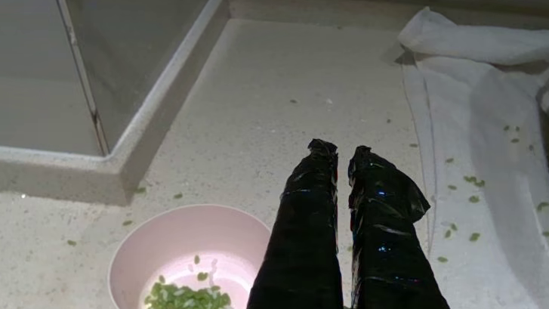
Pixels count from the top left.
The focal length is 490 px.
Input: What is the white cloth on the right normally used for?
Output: Wiping or drying things
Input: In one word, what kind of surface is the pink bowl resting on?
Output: Countertop
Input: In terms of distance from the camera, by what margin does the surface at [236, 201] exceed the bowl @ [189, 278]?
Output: 2.8 inches
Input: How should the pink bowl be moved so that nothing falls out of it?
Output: Keep it level and upright
